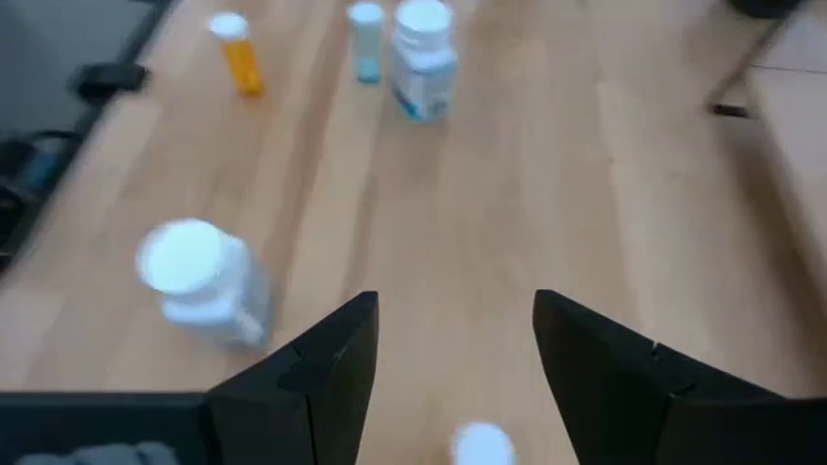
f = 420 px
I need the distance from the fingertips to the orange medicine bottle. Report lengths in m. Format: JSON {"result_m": 0.308}
